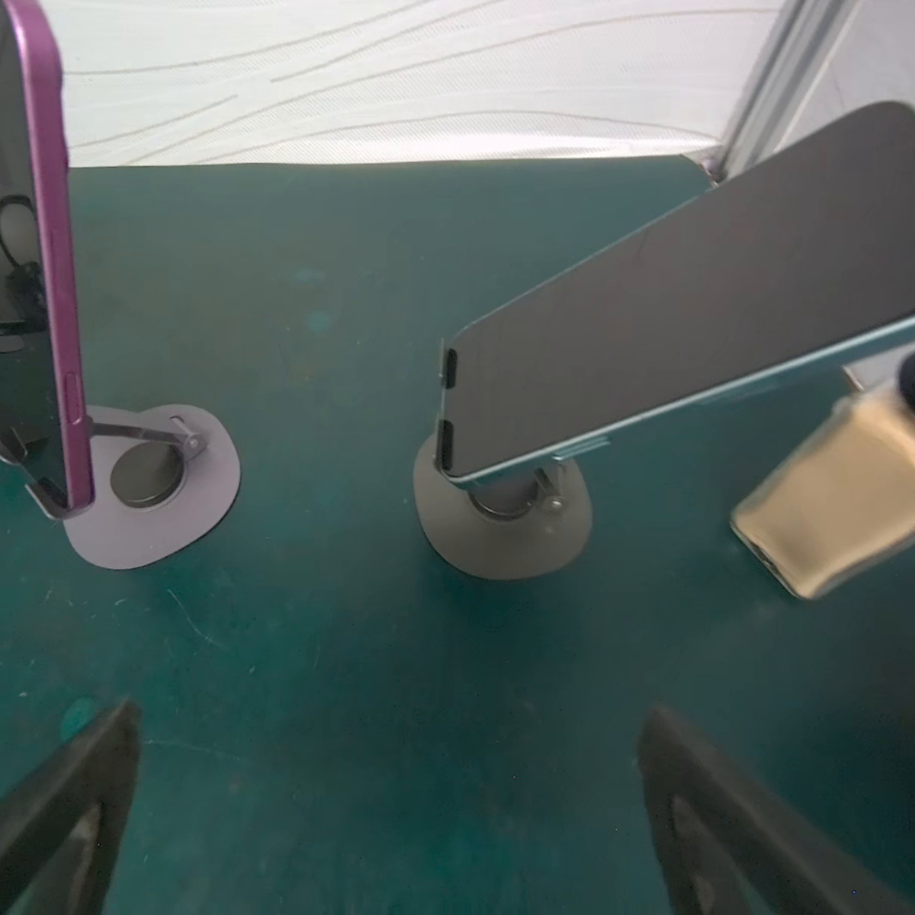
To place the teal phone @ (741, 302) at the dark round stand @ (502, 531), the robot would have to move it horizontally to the left in the image.
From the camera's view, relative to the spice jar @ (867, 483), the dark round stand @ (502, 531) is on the left.
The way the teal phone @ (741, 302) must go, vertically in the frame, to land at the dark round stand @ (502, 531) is down.
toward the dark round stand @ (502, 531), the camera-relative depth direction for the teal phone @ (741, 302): farther
